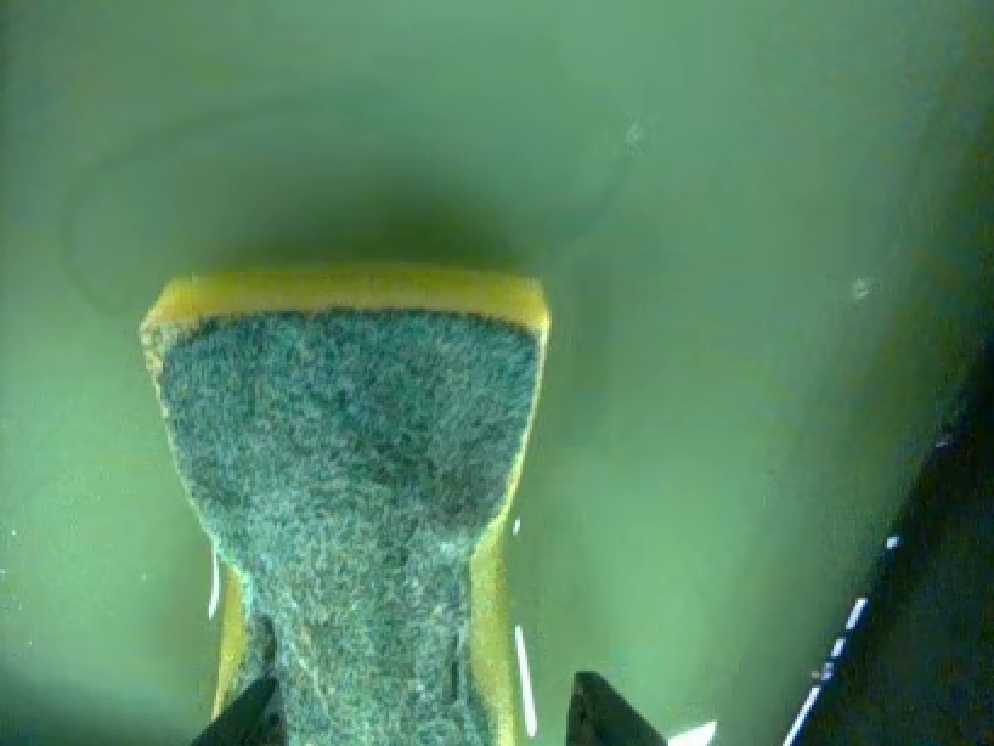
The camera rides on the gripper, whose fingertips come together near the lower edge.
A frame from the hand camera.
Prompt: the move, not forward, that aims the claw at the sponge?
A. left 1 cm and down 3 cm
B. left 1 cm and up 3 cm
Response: B.

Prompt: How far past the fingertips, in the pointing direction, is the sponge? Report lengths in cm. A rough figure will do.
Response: 3 cm

